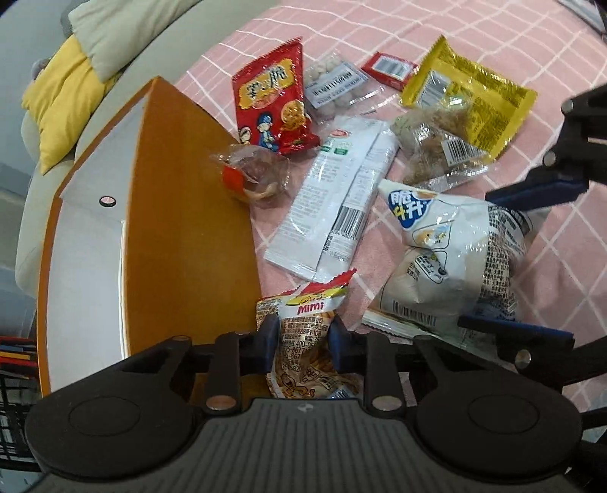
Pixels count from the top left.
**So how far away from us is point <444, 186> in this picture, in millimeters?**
Looks like 146 mm.

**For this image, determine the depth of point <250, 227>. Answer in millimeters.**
227 mm or so.

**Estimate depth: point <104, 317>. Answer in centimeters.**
Close to 27 cm.

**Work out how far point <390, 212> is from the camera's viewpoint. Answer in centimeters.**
It's 18 cm away.

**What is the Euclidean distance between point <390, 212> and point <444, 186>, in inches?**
About 2 in, straight-line.

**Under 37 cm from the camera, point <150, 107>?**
yes

